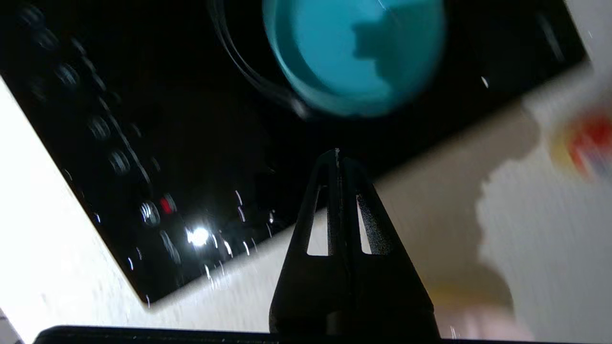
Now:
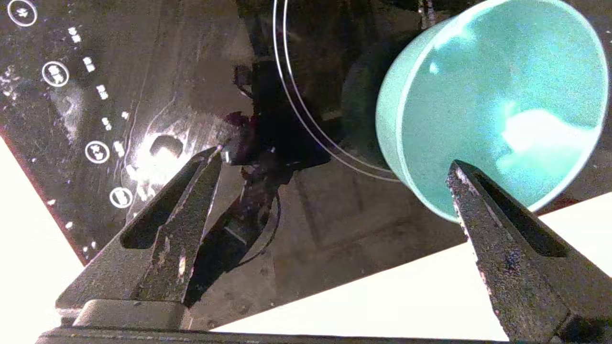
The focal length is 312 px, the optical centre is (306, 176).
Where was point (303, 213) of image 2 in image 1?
[260, 155]
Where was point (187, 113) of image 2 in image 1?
[152, 88]
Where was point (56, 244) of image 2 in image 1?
[66, 213]
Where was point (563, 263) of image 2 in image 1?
on the gripper
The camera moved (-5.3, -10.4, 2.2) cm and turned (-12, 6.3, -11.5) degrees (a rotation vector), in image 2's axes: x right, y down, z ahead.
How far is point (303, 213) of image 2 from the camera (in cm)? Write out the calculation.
In image 1: (260, 155)
Lens distortion: small
With the camera's turn undone = (260, 155) rotated by (12, -6.3, 11.5) degrees = (234, 73)
Parallax in y = 73 - 213 = -140 px
Pixels from centre = 73 - 176 = -103 px
Depth = (focal length * move down - pixels from centre * move ahead) / parallax = (312 * (-10.4) - (-103) * 2.2) / (-140) = (-3244.8 - (-226.6)) / (-140) = -3018.2 / (-140) = 21.6 cm
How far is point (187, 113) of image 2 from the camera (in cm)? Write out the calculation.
In image 1: (152, 88)
Lens distortion: small
With the camera's turn undone = (152, 88) rotated by (12, -6.3, 11.5) degrees = (120, -36)
Parallax in y = -36 - 113 = -149 px
Pixels from centre = -36 - 176 = -212 px
Depth = (focal length * move down - pixels from centre * move ahead) / parallax = (312 * (-10.4) - (-212) * 2.2) / (-149) = (-3244.8 - (-466.4)) / (-149) = -2778.4 / (-149) = 18.6 cm
